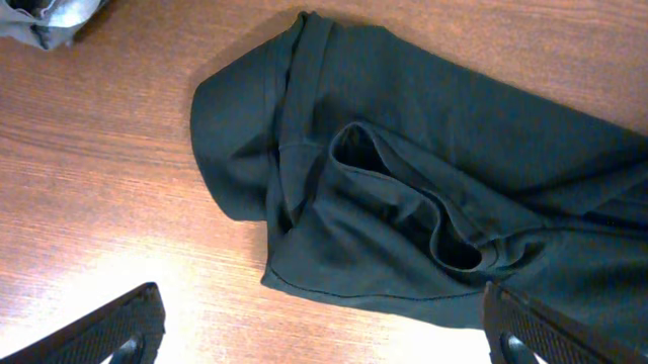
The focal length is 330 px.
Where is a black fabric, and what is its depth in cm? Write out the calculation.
Position in the image: (432, 185)
Endpoints: (402, 315), (452, 64)
Size in pixels = √((452 - 402)² + (315 - 64)²) = 256 px
Actual size ≈ 19.5 cm
Distance from the camera = focal length × actual size / size in pixels = 330 × 19.5 / 256 = 25.1 cm
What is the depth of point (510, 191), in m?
0.245
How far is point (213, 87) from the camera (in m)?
0.243
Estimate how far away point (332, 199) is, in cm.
23.5
